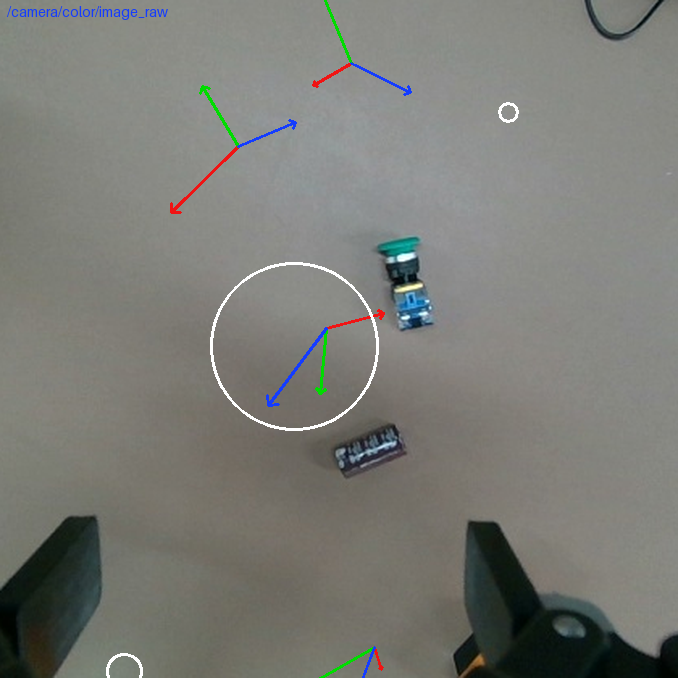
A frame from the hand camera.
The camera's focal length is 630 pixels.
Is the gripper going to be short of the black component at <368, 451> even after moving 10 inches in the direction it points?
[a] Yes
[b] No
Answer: [a] Yes
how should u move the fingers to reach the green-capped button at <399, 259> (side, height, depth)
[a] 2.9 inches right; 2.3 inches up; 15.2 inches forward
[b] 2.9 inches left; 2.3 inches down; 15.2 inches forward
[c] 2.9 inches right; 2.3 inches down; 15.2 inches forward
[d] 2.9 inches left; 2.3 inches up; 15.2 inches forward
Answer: [a] 2.9 inches right; 2.3 inches up; 15.2 inches forward
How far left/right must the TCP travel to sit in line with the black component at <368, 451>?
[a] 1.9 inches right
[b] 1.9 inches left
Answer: [a] 1.9 inches right
